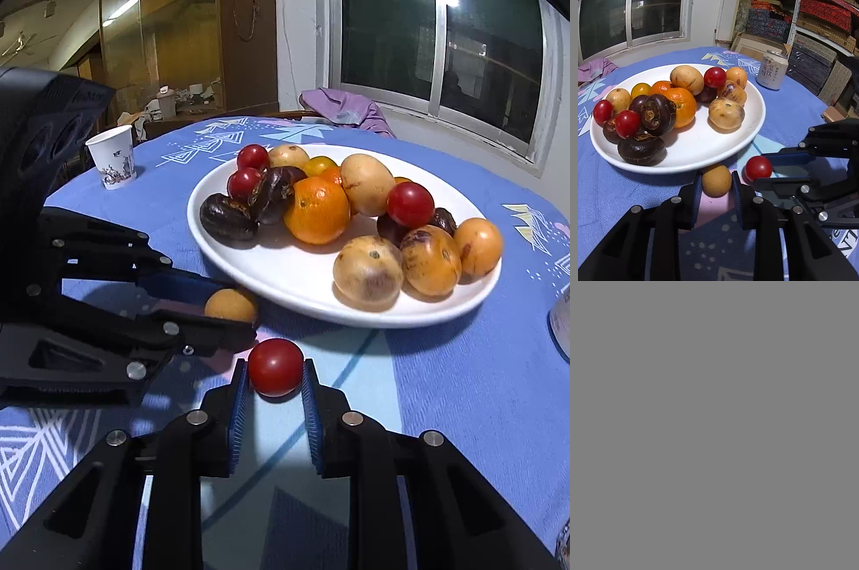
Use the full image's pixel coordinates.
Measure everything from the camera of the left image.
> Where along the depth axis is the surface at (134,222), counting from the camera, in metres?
0.244 m.
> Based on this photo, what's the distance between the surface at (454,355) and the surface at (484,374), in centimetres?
2.6 cm.
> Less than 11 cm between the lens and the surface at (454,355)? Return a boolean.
False
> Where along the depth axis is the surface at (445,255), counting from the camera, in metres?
0.139 m.
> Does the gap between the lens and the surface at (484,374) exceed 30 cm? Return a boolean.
False
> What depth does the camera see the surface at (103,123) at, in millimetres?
1300 mm.
